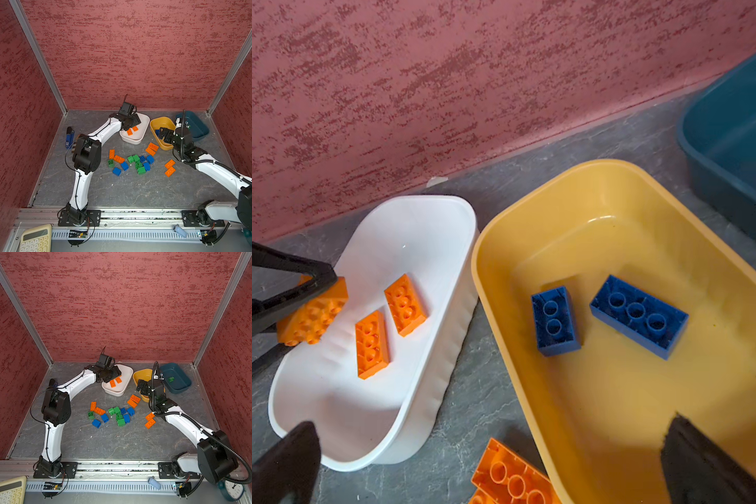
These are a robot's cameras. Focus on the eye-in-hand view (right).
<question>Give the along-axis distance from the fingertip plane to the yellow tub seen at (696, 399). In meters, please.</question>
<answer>~0.108 meters</answer>
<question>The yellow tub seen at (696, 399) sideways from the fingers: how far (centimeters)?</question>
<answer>14.8 centimeters to the right</answer>
